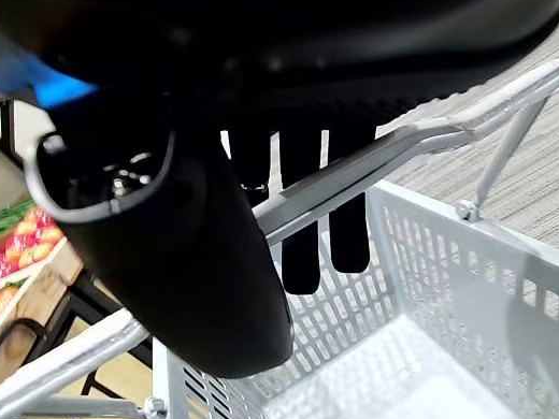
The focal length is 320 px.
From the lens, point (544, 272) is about 7in away.
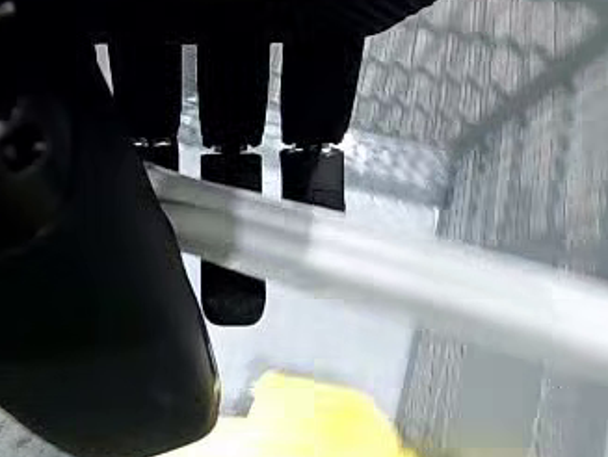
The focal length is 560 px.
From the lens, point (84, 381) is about 3in away.
